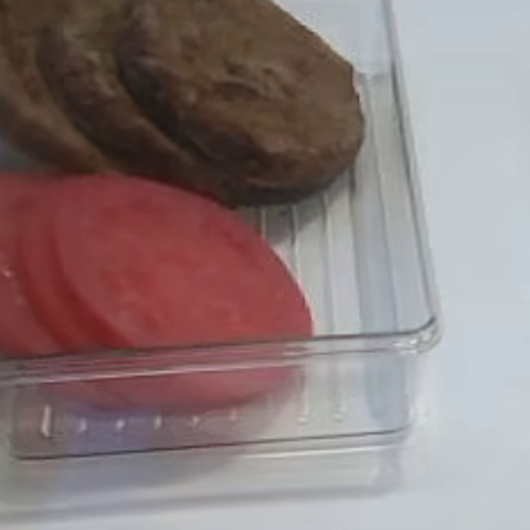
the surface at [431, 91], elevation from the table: 0 in.
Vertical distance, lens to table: 11 in.
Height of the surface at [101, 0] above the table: 2 in.
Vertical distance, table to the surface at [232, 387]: 1 in.
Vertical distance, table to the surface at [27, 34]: 2 in.
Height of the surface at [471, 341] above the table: 0 in.
